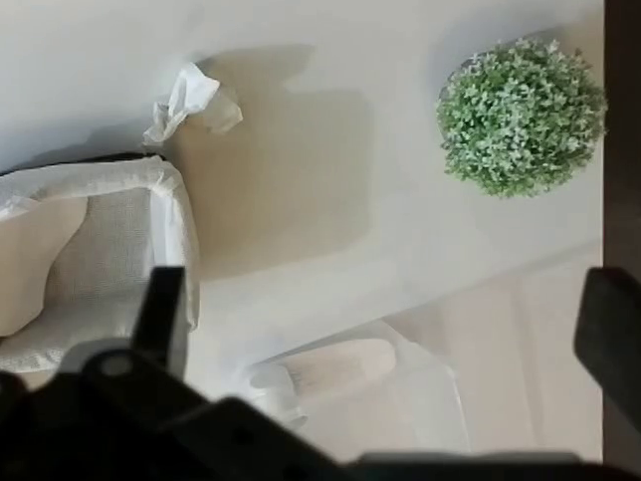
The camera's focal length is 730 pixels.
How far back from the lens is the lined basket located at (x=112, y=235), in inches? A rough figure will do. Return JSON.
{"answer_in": 23}
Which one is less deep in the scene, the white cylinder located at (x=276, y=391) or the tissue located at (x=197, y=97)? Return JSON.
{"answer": "tissue"}
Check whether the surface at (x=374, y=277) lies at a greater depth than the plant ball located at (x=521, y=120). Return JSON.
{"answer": true}
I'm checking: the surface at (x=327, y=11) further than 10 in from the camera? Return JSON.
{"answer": true}
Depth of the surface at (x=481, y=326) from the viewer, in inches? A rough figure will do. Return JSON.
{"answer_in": 29}
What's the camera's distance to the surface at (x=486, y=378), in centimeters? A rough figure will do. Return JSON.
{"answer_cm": 77}
